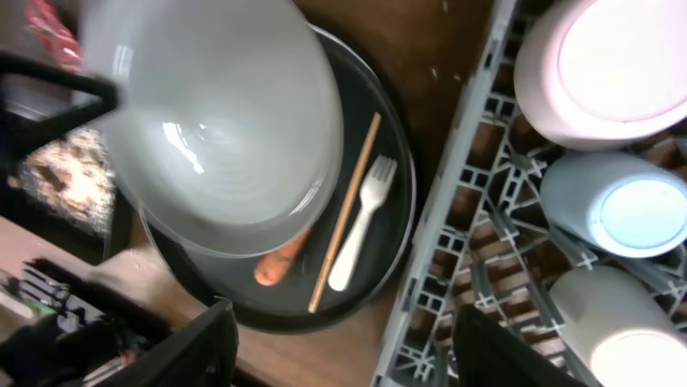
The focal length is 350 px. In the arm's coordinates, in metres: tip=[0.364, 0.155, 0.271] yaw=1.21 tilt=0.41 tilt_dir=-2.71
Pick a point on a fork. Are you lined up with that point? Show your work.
Fork: at (378, 181)
Going straight down, the gripper lands at: (420, 191)
Error right in the image ≈ -0.043 m
Error up in the image ≈ 0.007 m
Image right, in the arm's axes = (cos(yaw), sin(yaw)) = (cos(1.21), sin(1.21)) = (0.353, 0.936)
Image up, in the arm's axes = (-sin(yaw), cos(yaw)) = (-0.936, 0.353)
Move = error right * image right + error up * image up = -0.043 * (0.353, 0.936) + 0.007 * (-0.936, 0.353) = (-0.022, -0.038) m
Target = tip + move = (0.364, 0.155) + (-0.022, -0.038) = (0.342, 0.117) m
Distance to move = sqrt((-0.022)^2 + (-0.038)^2) = 0.044 m
Lined up (within 0.02 m)? 0.044 >= 0.02, so no
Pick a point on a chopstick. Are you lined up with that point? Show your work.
Chopstick: at (354, 184)
Going straight down, the gripper lands at: (420, 191)
Error right in the image ≈ -0.069 m
Error up in the image ≈ 0.003 m
Image right, in the arm's axes = (cos(yaw), sin(yaw)) = (cos(1.21), sin(1.21)) = (0.353, 0.936)
Image up, in the arm's axes = (-sin(yaw), cos(yaw)) = (-0.936, 0.353)
Move = error right * image right + error up * image up = -0.069 * (0.353, 0.936) + 0.003 * (-0.936, 0.353) = (-0.027, -0.064) m
Target = tip + move = (0.364, 0.155) + (-0.027, -0.064) = (0.337, 0.091) m
Distance to move = sqrt((-0.027)^2 + (-0.064)^2) = 0.069 m
Lined up (within 0.02 m)? 0.069 >= 0.02, so no
